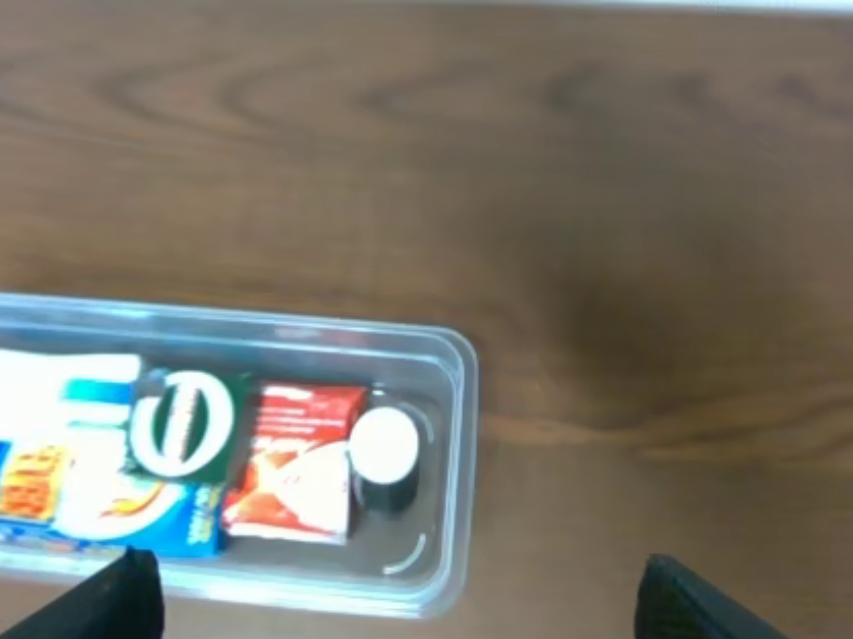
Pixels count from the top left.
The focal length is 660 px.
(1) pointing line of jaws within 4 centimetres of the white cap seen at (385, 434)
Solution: No
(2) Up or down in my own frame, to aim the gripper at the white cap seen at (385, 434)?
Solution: Down
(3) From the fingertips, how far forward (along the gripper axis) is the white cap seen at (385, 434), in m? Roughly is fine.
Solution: Around 0.18 metres
